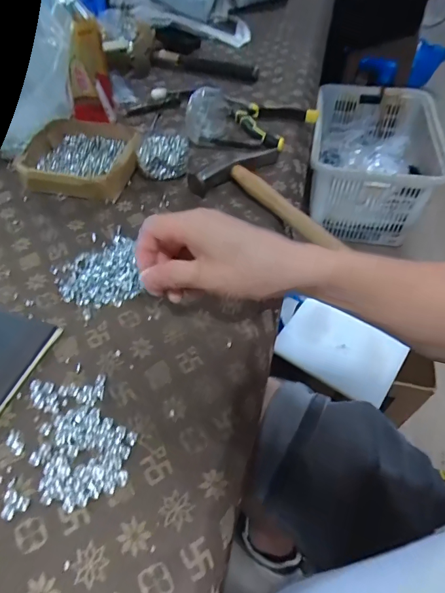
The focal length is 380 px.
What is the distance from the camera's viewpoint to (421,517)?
14.40 inches

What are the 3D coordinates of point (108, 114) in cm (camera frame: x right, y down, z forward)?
(-17.6, -28.1, 59.3)

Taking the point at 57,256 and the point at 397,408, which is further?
the point at 397,408

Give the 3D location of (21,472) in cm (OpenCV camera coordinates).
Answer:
(-15.3, 13.4, 29.3)

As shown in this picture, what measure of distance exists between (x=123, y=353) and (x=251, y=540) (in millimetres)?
529

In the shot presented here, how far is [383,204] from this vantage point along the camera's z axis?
1.358m

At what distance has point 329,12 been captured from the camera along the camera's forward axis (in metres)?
1.033

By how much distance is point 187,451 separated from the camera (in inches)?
11.88

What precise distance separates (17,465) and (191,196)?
0.350 meters

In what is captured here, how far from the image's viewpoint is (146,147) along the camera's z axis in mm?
513

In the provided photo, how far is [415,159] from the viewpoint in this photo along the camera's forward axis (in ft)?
5.272

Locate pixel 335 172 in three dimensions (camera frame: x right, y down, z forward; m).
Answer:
(0.356, -0.391, 1.210)

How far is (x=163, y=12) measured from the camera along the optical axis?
2.966 ft

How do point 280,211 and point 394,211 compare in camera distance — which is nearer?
point 280,211

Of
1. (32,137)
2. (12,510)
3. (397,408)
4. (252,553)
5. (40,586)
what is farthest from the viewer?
(397,408)

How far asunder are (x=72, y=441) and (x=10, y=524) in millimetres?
65

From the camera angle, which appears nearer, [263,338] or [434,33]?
[263,338]

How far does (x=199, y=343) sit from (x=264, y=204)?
0.208 m

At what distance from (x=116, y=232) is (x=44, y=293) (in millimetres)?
108

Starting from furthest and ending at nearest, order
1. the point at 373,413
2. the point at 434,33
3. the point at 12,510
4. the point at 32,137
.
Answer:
1. the point at 434,33
2. the point at 32,137
3. the point at 373,413
4. the point at 12,510

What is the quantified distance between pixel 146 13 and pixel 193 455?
1.053 meters

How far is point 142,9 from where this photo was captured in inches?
37.09

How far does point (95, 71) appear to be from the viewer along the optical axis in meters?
0.545
